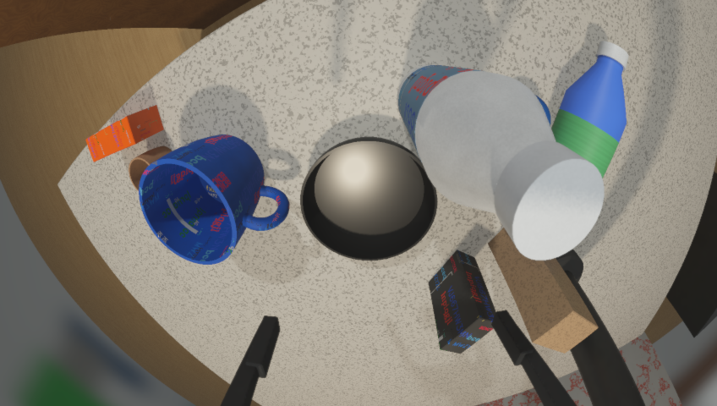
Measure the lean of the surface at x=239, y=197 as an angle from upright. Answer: 1°
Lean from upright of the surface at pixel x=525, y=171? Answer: 0°
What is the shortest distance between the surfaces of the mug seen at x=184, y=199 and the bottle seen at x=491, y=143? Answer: 0.110 m
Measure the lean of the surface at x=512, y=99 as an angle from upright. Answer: 25°
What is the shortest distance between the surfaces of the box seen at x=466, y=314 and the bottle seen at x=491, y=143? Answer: 0.129 m
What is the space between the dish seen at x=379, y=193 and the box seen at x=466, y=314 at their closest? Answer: 0.060 m
